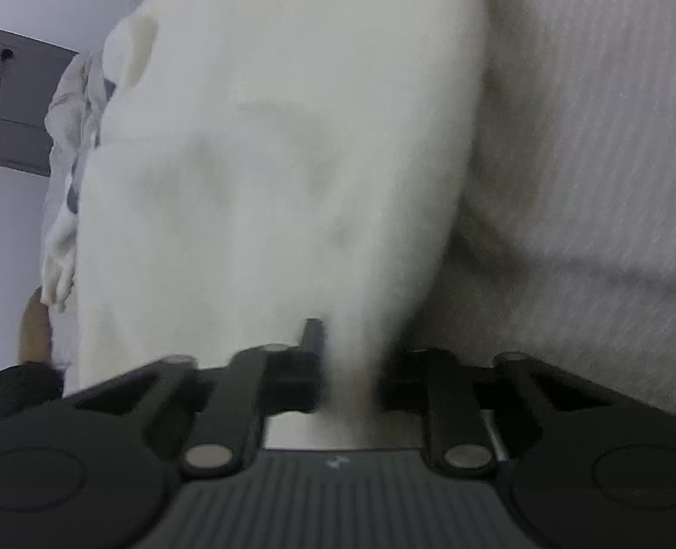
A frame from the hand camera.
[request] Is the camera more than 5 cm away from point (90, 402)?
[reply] Yes.
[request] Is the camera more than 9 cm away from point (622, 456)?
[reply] No.
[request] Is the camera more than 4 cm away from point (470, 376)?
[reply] Yes.
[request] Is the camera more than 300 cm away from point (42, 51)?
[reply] No.
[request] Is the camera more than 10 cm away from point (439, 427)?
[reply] No.
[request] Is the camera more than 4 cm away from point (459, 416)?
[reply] Yes.
